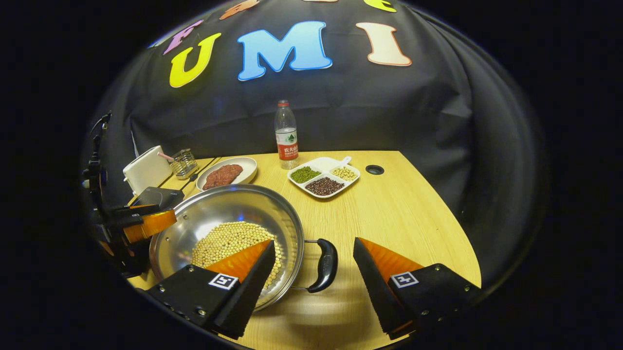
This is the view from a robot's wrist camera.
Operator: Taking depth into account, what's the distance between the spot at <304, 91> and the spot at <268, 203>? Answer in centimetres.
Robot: The distance from the spot at <304, 91> to the spot at <268, 203> is 43.9 centimeters.
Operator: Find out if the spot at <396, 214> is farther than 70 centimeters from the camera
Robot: No
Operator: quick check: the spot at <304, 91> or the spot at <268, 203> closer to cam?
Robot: Out of the spot at <304, 91> and the spot at <268, 203>, closest to the camera is the spot at <268, 203>.
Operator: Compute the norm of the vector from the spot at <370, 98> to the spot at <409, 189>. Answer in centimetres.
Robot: Measured in 3D, the distance from the spot at <370, 98> to the spot at <409, 189> is 35.8 centimeters.
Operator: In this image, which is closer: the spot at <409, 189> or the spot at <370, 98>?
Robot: Comparing the spot at <409, 189> with the spot at <370, 98>, the nearer to the camera is the spot at <409, 189>.
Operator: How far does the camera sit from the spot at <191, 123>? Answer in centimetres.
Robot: From the look of it, the spot at <191, 123> is 53.0 centimeters from the camera.
